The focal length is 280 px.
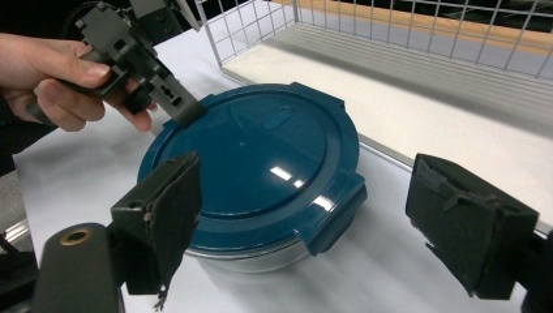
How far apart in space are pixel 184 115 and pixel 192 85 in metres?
0.200

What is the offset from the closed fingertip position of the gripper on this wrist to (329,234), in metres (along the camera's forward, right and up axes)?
(0.036, 0.019, -0.034)

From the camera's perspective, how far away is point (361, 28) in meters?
0.413

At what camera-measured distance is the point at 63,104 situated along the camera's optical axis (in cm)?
23.3

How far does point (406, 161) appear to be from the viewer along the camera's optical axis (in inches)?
9.18

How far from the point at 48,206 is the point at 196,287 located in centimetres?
19.2

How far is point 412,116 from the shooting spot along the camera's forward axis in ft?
0.848

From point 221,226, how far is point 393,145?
162 millimetres

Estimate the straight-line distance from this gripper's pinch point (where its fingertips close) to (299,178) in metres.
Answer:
0.052

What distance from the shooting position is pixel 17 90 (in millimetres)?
239

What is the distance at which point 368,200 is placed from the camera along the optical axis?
0.223 m

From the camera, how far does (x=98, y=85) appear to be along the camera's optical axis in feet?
0.733

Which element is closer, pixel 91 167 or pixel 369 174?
pixel 369 174

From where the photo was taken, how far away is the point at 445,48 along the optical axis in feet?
1.095

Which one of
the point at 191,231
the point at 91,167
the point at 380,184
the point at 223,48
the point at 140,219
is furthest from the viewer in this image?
the point at 223,48

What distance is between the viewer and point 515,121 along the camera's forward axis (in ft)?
0.763

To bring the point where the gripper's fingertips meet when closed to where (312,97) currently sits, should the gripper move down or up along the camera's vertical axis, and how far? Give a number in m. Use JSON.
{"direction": "up", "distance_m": 0.051}

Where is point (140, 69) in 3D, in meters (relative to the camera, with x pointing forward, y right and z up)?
(0.210, -0.101, 0.064)

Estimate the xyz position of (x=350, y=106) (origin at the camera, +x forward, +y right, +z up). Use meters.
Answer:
(0.286, 0.075, 0.050)

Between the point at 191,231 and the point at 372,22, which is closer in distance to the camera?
the point at 191,231

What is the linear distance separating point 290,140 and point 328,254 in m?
0.085

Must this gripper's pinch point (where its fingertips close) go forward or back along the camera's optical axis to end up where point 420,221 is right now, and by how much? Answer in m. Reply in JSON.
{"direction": "back", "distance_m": 0.025}

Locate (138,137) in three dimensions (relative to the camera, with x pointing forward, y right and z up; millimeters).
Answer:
(332, -161, 22)

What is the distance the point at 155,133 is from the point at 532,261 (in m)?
0.339

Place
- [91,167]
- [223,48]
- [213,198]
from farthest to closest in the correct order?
[223,48] → [91,167] → [213,198]

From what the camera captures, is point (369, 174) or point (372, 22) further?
point (372, 22)

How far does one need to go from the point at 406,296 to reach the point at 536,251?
0.130 metres
